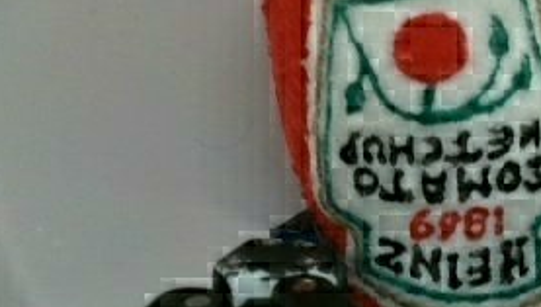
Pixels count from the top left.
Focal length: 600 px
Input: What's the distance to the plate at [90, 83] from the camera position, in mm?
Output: I'd say 189mm.
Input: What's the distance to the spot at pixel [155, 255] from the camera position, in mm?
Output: I'd say 194mm.
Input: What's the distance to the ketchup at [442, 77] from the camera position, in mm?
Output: I'd say 133mm.
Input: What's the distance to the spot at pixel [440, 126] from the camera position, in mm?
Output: I'd say 134mm.
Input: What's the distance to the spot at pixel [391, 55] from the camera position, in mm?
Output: I'd say 134mm.
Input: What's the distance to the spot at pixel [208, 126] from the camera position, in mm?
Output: I'd say 188mm.
